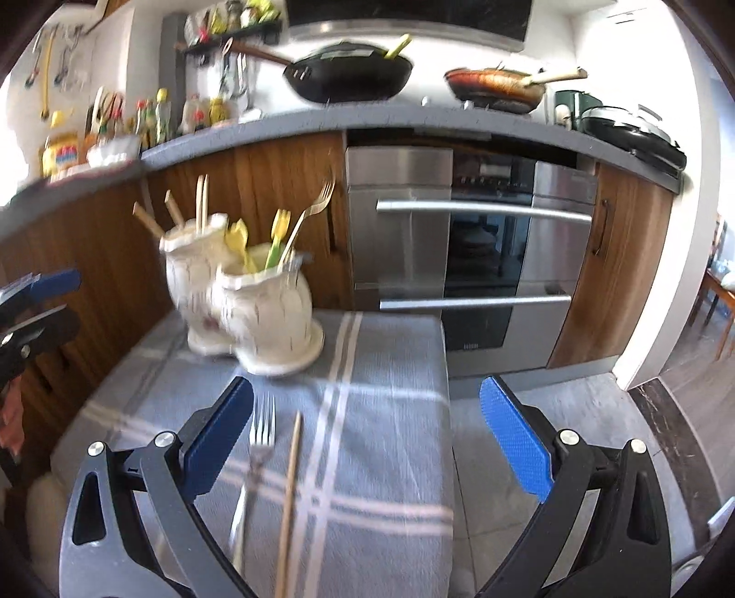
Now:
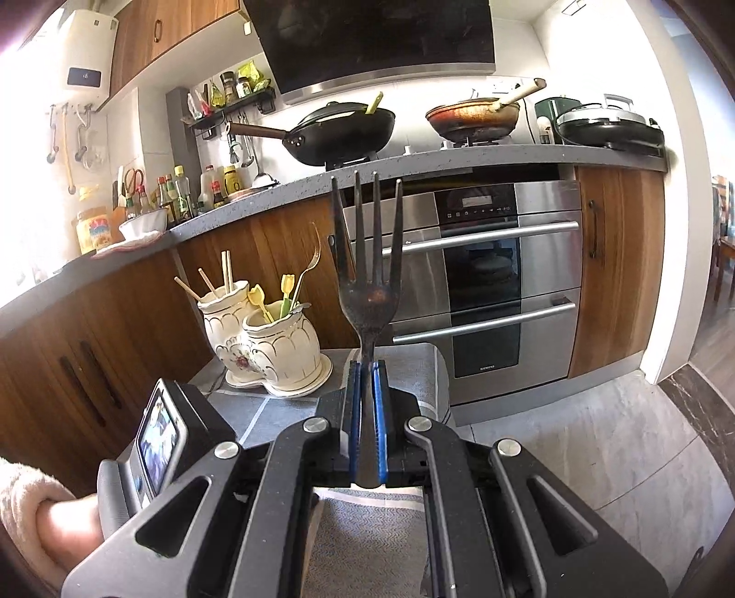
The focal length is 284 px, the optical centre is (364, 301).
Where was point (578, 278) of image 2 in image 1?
[577, 272]
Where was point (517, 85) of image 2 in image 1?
[541, 70]
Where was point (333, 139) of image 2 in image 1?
[342, 77]
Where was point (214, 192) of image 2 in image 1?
[196, 123]
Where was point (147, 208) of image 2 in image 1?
[121, 134]
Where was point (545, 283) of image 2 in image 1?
[545, 270]
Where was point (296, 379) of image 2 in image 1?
[280, 352]
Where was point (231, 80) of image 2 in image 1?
[236, 7]
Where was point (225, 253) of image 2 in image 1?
[203, 178]
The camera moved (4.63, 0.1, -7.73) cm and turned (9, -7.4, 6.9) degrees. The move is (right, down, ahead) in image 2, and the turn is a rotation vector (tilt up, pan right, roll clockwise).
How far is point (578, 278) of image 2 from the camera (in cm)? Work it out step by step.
In image 1: (577, 272)
Lens distortion: too large to triangulate
Estimated depth ≈ 58.7 cm
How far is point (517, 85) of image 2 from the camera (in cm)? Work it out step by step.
In image 1: (541, 70)
Lens distortion: too large to triangulate
Estimated depth ≈ 81.7 cm
